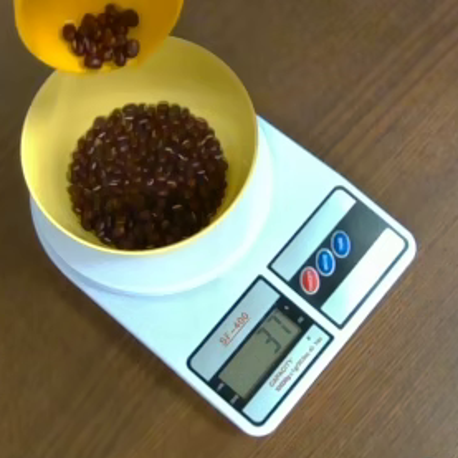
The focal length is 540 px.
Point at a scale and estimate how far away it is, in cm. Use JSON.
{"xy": [247, 306], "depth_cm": 30.9}
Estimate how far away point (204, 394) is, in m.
0.302
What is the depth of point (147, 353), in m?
0.329
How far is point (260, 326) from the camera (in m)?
0.308
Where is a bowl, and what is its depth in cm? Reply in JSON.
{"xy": [187, 80], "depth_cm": 29.5}
